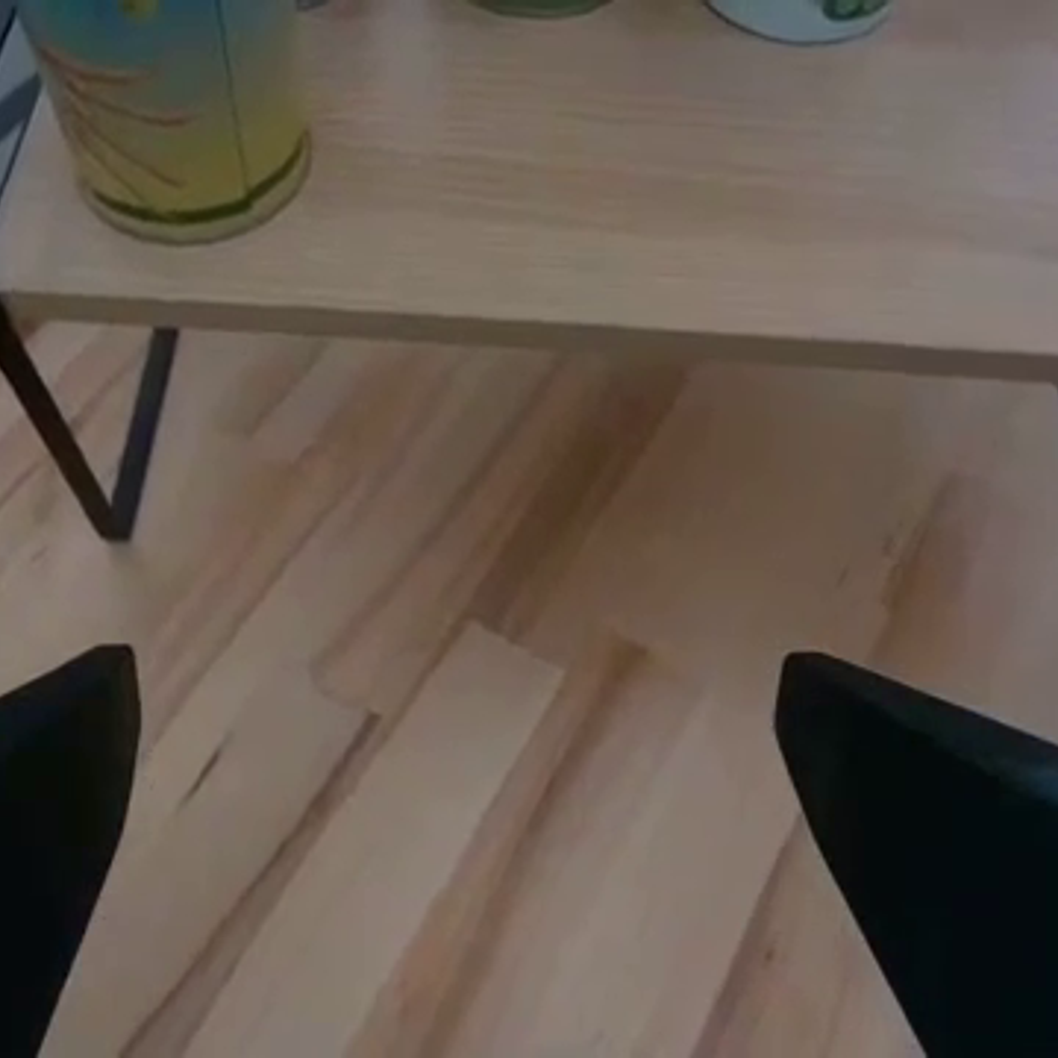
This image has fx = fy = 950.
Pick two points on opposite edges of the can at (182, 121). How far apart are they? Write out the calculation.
Real size ≈ 6.1 cm
Endpoints: (60, 121), (304, 121)
Apparent size = 304 - 60 = 244 px
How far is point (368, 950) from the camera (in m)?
0.313
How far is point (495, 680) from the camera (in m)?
0.355
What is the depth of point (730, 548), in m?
0.378
